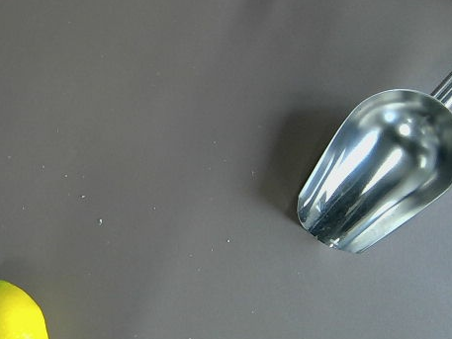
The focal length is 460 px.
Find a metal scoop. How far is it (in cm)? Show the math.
Position in the image: (394, 156)
Edge pixels: (370, 97), (441, 195)
Size in the image = √((441 - 370)² + (195 - 97)²) = 121 px
True size ≈ 9.6 cm
Distance = focal length × true size / size in the image = 460 × 9.6 / 121 = 36.5 cm
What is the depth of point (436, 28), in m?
0.432
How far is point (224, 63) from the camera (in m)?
0.429
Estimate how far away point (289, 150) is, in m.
0.413
